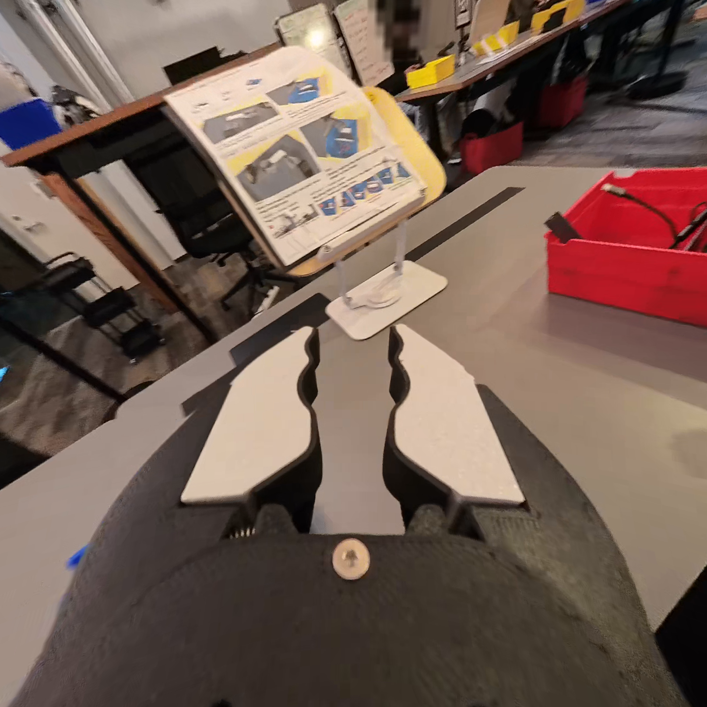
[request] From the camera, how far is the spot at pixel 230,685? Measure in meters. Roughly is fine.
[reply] 0.04 meters or so.
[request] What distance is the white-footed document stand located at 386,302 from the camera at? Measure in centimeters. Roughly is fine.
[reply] Maybe 60 centimeters.
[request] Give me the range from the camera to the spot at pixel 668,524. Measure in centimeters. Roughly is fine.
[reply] Estimated at 26 centimeters.
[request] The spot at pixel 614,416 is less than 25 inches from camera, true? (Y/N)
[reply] Y
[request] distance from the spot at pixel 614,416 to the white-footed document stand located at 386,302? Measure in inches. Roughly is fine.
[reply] About 15 inches, straight-line.
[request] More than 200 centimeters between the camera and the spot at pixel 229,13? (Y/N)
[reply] Y
